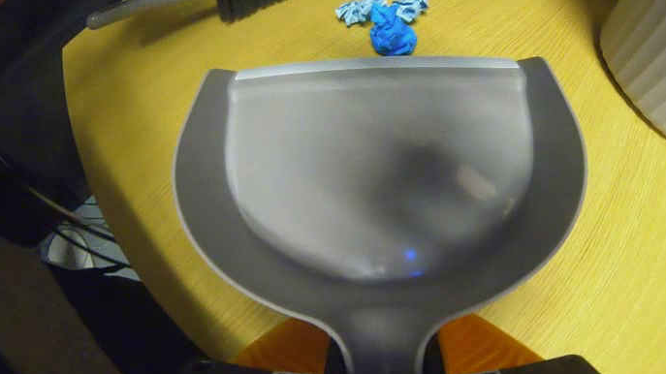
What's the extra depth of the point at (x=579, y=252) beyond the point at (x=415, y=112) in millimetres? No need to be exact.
It's 25 mm deeper.

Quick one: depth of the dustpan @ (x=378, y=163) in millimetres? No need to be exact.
I'd say 161 mm.

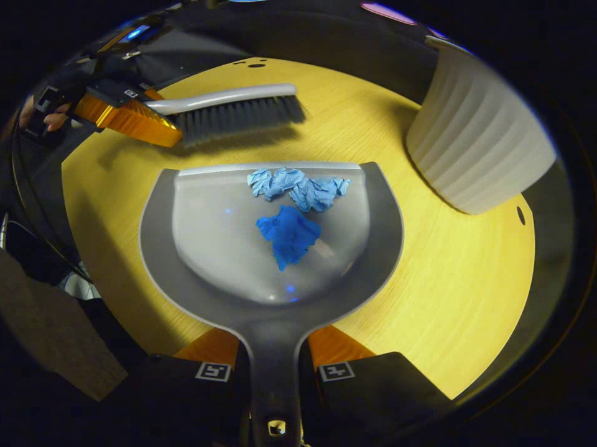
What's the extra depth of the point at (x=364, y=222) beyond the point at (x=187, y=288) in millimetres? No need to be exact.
It's 50 mm deeper.

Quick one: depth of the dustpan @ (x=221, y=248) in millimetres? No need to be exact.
I'd say 160 mm.

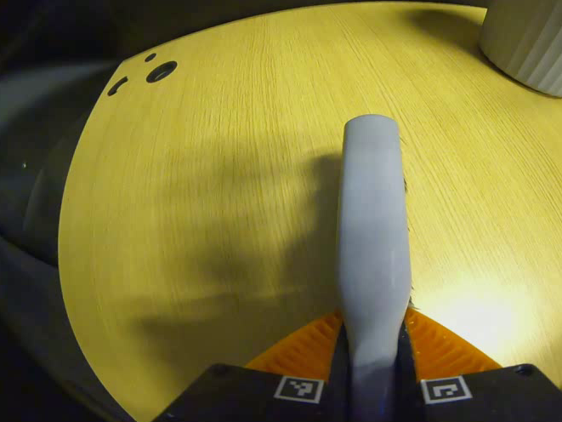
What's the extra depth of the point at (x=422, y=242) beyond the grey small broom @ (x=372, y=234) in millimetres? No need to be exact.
It's 60 mm deeper.

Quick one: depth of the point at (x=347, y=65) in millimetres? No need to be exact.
I'd say 265 mm.

